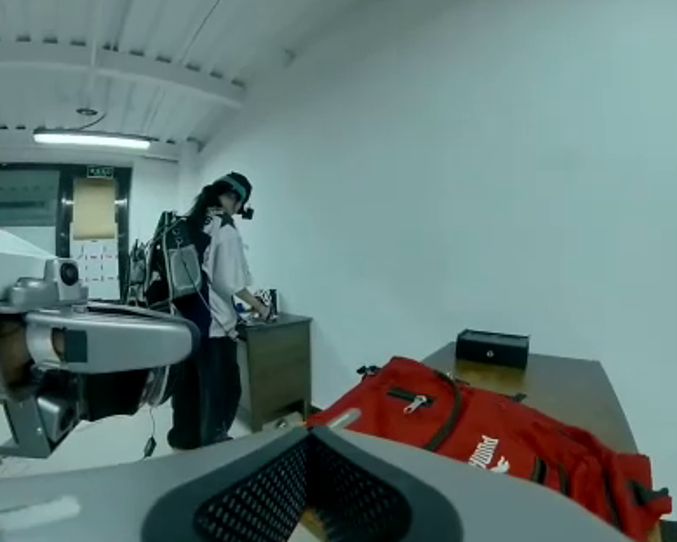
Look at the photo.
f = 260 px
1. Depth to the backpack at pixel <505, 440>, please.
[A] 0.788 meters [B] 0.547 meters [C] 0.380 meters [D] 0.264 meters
D
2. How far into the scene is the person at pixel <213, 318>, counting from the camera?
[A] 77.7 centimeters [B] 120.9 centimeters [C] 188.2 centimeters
B
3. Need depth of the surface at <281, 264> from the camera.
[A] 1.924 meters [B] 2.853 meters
A
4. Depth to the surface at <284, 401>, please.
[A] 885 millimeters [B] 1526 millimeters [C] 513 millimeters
B
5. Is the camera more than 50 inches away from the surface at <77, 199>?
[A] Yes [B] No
A
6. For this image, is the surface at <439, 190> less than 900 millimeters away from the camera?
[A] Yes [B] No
B
